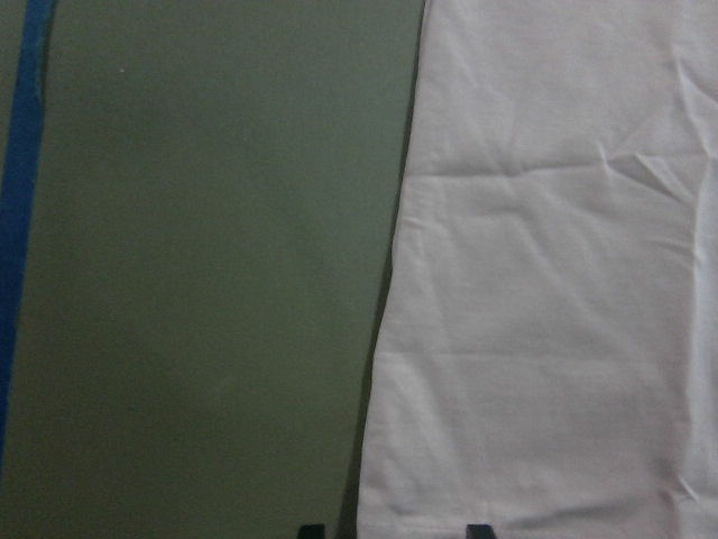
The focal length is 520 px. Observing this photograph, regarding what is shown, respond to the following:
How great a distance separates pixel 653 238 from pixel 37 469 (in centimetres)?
21.4

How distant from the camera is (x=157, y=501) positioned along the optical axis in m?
0.159

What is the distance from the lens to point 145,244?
16.6 centimetres

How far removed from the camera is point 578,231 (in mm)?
180

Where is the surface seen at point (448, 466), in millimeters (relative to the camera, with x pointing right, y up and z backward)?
(29, -63, -169)

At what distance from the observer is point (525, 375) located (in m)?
0.174

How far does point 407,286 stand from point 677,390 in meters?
0.100

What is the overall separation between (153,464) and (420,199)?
11.9 cm

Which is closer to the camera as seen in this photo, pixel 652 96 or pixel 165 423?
pixel 165 423

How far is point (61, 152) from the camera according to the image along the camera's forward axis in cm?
16.6

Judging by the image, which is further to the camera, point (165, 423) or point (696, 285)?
point (696, 285)

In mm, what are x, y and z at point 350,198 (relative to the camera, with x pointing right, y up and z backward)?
(-3, 25, -174)

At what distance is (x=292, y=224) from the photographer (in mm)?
171

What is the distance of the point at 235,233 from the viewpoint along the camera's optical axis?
169 mm

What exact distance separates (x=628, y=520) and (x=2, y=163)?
23.4 cm

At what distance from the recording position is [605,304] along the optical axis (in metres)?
0.179

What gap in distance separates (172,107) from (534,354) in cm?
14.5

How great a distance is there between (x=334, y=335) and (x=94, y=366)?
0.075 metres

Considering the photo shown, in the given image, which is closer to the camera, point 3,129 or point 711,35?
point 3,129

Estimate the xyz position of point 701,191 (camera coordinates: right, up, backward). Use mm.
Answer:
(122, 29, -186)

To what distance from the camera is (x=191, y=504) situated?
0.526 ft
